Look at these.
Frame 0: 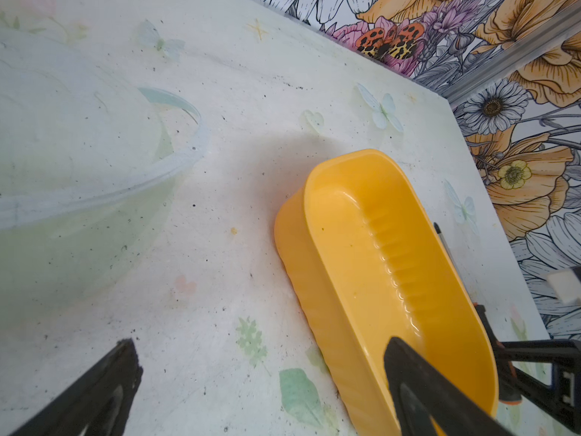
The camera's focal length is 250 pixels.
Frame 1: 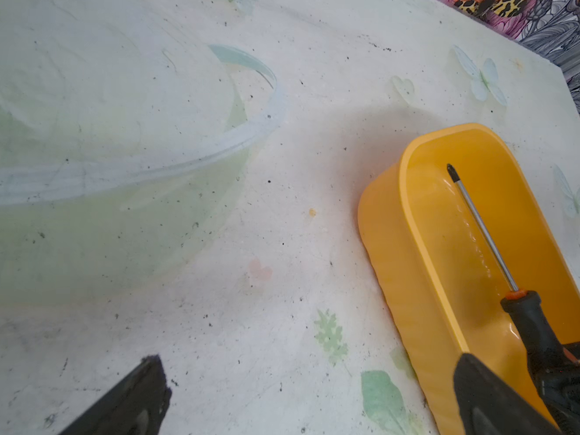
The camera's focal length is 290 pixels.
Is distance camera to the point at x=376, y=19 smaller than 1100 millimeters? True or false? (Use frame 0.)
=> true
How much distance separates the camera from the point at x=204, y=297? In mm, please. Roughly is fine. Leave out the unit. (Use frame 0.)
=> 189
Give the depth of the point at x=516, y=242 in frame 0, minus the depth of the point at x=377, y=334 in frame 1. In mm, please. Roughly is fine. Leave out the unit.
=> 432
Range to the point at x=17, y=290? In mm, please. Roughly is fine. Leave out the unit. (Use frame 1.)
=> 153
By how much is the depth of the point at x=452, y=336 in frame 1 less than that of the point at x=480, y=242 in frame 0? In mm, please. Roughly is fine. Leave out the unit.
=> 350
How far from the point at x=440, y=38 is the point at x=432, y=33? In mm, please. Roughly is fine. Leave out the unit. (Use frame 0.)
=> 29
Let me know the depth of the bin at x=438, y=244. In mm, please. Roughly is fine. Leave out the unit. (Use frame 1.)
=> 276
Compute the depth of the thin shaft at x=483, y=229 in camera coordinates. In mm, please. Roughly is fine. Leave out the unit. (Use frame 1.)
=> 255
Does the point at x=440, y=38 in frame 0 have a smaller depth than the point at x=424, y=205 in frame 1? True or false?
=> false
